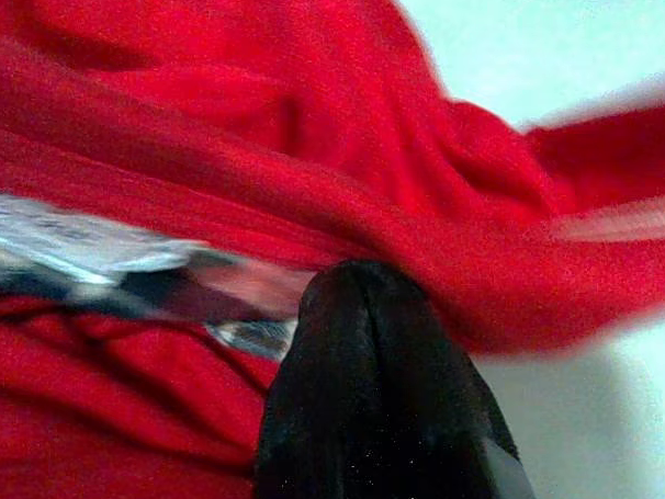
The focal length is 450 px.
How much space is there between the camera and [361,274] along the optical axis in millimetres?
82

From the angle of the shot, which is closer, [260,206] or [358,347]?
[358,347]

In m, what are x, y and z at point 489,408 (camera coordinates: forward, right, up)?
(0.064, 0.023, -0.023)

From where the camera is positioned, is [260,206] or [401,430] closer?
[401,430]

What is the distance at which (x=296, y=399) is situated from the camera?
63 millimetres

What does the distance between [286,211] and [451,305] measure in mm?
38

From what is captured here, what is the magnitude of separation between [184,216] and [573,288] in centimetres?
8.2

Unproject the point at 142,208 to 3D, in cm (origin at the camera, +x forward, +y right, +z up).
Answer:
(9.7, -4.2, 0.9)

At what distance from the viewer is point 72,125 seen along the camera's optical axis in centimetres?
8.4

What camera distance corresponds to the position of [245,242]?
100mm

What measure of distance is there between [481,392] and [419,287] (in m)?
0.024

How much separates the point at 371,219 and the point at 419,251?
1.1 centimetres

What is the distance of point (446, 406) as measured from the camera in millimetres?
60

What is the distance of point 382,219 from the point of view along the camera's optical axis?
0.088 metres

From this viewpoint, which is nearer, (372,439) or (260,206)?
(372,439)

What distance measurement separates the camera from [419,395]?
0.062 meters

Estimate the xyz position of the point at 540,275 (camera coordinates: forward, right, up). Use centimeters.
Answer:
(8.7, 4.1, -0.5)

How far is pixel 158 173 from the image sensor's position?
92mm

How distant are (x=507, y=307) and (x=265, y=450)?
0.053m

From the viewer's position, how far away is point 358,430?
5.9cm
